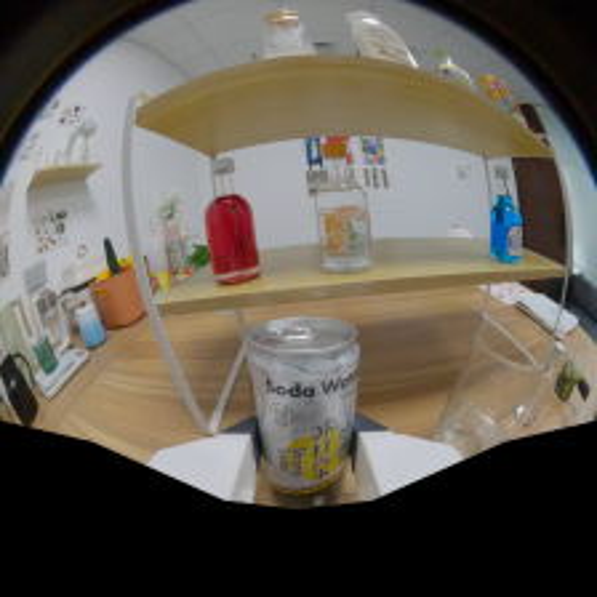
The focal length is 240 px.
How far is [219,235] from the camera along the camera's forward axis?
158 millimetres

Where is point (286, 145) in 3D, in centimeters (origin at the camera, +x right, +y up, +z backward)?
(-10.2, 129.8, -163.4)

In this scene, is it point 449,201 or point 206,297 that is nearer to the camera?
point 206,297

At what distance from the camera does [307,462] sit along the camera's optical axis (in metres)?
0.087

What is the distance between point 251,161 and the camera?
5.550ft

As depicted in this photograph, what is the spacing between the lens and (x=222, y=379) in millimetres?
309

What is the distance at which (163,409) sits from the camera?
9.80 inches

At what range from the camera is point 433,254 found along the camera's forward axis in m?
0.202

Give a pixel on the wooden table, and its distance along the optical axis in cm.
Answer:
(134,401), 25.8 cm

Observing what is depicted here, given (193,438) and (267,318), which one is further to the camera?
(267,318)

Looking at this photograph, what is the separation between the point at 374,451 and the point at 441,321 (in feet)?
1.291

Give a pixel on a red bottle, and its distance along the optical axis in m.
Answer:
(230, 241), 0.160 m

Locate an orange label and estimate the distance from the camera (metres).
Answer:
(345, 227), 0.148 metres

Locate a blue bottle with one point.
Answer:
(505,230)

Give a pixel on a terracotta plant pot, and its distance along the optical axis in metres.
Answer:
(121, 294), 0.489 metres

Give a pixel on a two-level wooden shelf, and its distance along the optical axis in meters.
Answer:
(401,273), 0.151 meters

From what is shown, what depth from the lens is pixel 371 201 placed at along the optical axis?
1.784 meters

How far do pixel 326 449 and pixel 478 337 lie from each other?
101mm

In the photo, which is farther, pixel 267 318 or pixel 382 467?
pixel 267 318

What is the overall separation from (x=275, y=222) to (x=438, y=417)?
1.899 meters

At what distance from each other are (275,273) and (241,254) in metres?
0.036

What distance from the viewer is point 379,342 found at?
13.95 inches

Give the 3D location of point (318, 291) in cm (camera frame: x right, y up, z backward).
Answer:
(1.3, 0.5, -14.8)
